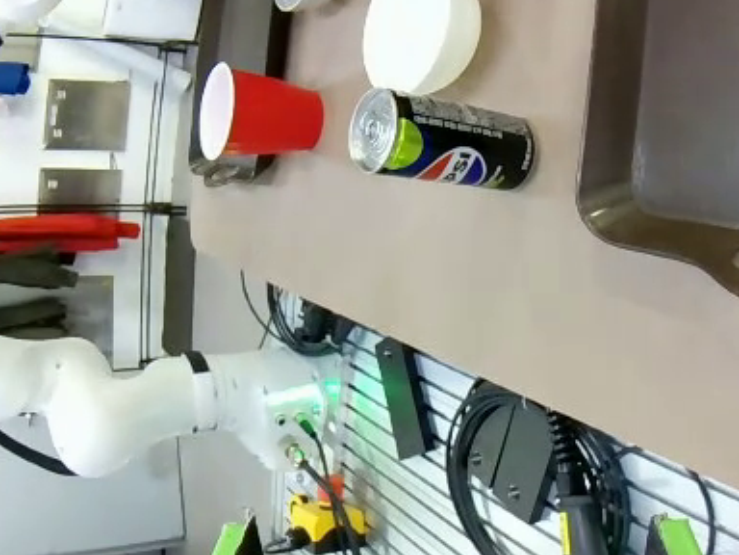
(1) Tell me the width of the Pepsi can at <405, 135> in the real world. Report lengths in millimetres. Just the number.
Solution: 48
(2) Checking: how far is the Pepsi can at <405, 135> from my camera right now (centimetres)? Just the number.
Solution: 38.8
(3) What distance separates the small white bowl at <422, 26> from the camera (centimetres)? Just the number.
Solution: 46.2
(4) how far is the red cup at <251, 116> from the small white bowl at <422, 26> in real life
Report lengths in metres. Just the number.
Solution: 0.254
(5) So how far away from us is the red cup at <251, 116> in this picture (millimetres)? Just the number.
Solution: 648
